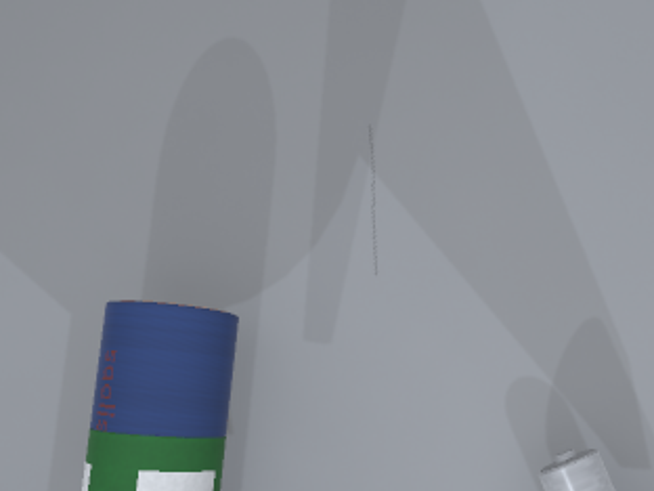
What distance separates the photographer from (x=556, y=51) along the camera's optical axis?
13.8cm

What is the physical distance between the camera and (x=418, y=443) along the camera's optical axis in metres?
0.128

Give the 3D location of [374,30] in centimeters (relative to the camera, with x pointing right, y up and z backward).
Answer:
(0.9, 4.0, -14.5)

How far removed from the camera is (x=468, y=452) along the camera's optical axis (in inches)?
4.97

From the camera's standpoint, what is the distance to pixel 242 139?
146mm

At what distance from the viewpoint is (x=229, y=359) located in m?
0.126

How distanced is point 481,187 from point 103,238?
6.9 cm

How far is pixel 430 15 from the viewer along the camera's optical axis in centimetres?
14.4

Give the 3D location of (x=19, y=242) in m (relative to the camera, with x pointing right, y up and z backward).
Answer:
(-0.056, 0.000, -0.149)

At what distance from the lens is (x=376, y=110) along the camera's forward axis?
0.466 ft

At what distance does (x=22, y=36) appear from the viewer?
0.158 metres
